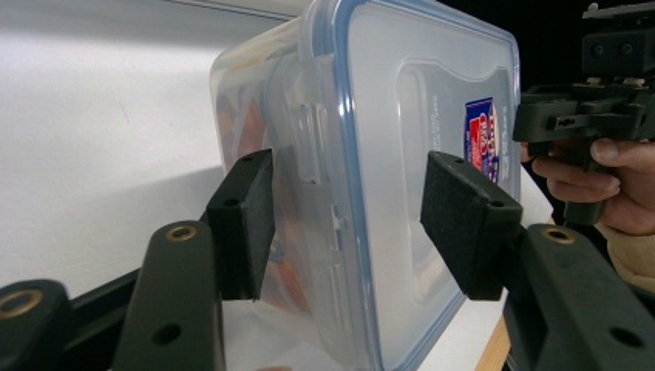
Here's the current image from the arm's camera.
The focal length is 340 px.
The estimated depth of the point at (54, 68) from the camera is 15.1 cm.
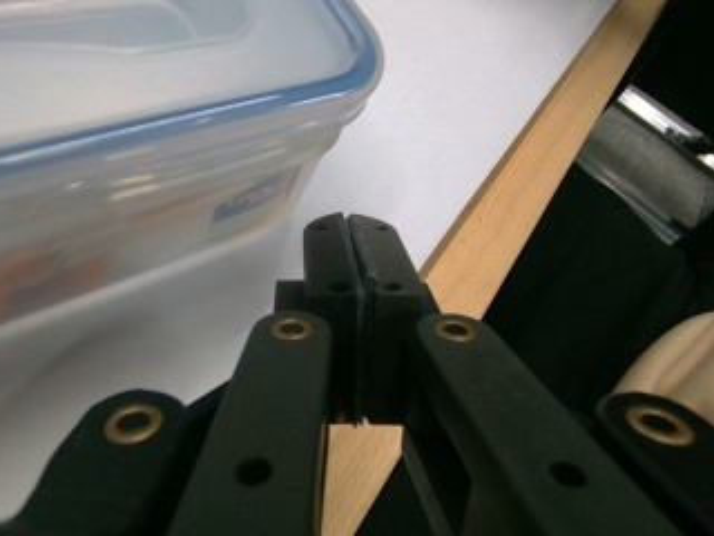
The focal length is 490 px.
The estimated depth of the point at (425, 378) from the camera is 7.5 cm.
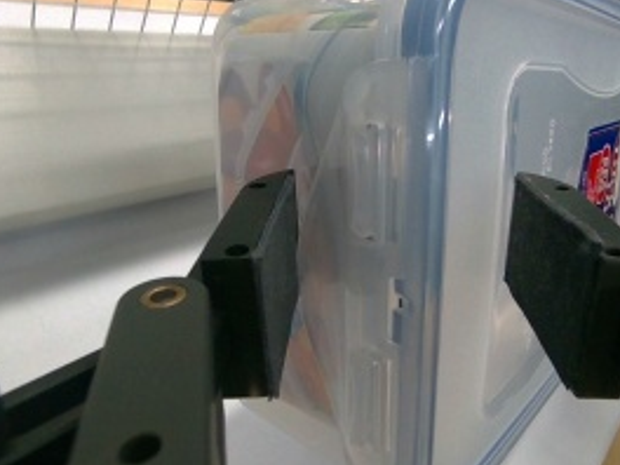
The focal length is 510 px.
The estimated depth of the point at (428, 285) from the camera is 10.2 cm.
